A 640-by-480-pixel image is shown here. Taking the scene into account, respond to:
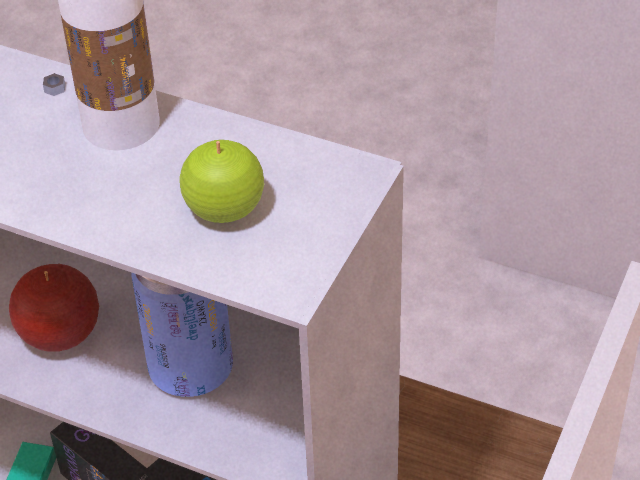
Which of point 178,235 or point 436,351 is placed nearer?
point 178,235

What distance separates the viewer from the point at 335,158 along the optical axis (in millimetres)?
1127

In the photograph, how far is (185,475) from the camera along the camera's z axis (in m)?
1.396

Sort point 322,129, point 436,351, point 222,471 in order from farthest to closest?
point 322,129 > point 436,351 > point 222,471

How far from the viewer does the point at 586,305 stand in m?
2.785

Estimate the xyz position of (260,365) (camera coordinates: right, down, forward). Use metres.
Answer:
(-0.051, 0.108, 1.283)

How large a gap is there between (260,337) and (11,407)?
37.0 centimetres

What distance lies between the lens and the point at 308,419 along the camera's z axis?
1091 mm

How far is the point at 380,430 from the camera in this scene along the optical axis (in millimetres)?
1295

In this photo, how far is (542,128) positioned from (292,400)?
1.422m

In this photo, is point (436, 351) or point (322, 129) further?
point (322, 129)

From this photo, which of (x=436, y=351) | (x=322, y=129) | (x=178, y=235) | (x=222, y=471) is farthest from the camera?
(x=322, y=129)

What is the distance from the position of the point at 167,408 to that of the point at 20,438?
323 millimetres

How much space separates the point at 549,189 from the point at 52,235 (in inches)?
67.11

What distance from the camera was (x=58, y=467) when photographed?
58.73 inches

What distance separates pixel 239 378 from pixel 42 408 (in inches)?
6.60

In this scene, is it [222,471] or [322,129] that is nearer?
[222,471]

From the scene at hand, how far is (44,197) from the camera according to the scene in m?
1.106

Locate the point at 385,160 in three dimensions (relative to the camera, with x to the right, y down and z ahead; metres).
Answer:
(0.049, -0.060, 1.124)

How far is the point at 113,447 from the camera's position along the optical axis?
4.661ft

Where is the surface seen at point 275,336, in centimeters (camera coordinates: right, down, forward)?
(-3.9, 8.4, 130.5)

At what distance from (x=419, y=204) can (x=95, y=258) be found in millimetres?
1948

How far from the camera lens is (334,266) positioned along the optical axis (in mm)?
1050
